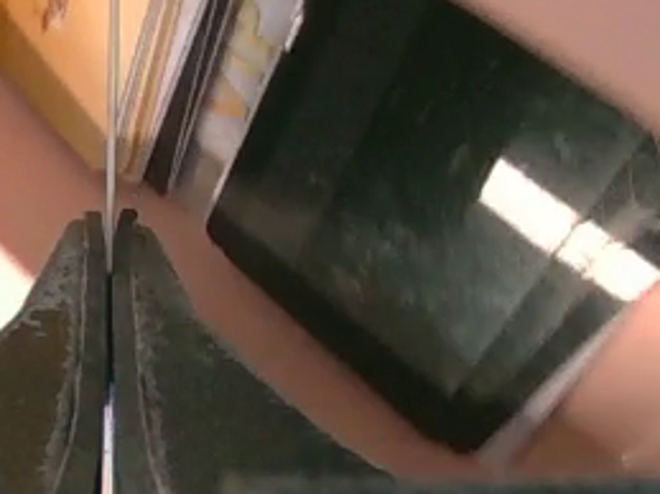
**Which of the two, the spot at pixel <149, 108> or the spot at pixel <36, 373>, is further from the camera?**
spot at pixel <149, 108>

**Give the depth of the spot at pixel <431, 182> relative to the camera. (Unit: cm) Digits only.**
18.1

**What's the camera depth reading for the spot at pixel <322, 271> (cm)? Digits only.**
20.1

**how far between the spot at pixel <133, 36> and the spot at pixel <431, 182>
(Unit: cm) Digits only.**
6.3

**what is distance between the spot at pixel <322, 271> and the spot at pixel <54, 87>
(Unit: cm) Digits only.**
7.0

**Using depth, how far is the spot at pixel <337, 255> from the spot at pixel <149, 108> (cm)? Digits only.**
4.6

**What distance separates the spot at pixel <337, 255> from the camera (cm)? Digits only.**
19.8

